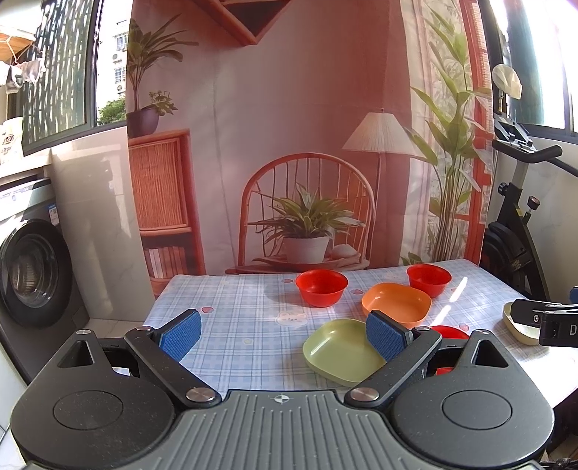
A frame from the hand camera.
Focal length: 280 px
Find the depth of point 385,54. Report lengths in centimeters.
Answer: 67.0 cm
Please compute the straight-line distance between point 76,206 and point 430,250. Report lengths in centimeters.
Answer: 158.9 cm
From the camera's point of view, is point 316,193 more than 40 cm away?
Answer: yes
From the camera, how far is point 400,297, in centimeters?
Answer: 59.1 cm
